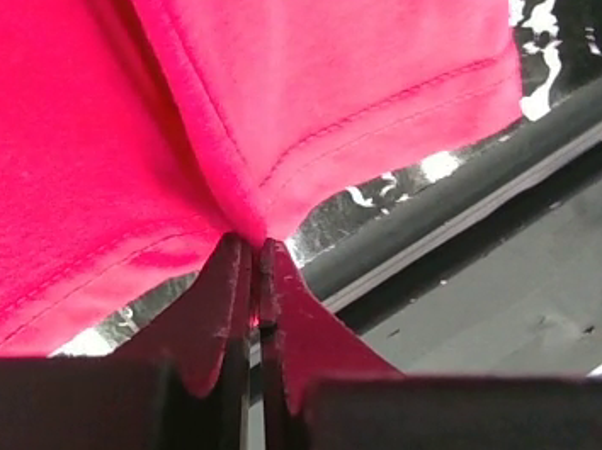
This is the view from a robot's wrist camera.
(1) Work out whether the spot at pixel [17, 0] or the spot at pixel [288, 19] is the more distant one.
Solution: the spot at pixel [288, 19]
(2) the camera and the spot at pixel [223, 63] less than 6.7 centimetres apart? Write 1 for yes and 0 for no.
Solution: 0
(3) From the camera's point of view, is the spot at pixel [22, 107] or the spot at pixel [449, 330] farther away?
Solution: the spot at pixel [449, 330]
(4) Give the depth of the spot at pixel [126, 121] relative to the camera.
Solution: 13.9 centimetres
